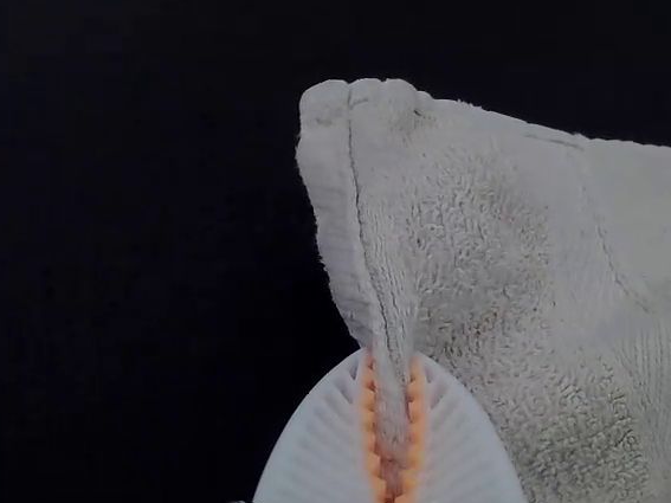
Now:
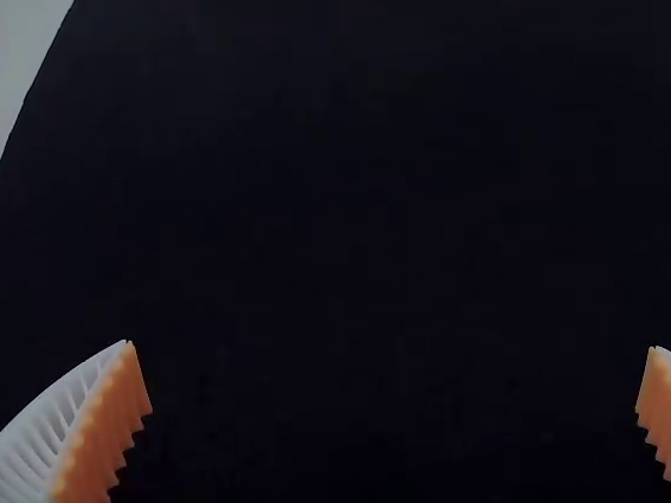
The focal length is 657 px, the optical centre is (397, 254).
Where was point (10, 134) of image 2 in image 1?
out of view
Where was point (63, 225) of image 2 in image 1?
out of view
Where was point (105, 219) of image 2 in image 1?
out of view
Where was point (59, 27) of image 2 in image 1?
out of view
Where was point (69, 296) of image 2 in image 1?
out of view
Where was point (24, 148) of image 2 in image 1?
out of view
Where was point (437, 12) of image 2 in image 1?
out of view
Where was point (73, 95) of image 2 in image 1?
out of view
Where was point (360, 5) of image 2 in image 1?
out of view
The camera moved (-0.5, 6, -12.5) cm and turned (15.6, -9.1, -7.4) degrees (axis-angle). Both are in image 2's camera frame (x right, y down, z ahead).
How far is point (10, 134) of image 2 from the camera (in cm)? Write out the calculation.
In image 1: out of view, so can't triangulate
Depth ≈ 37.1 cm
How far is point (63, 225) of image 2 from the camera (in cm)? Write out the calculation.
In image 1: out of view, so can't triangulate
Depth ≈ 31.2 cm
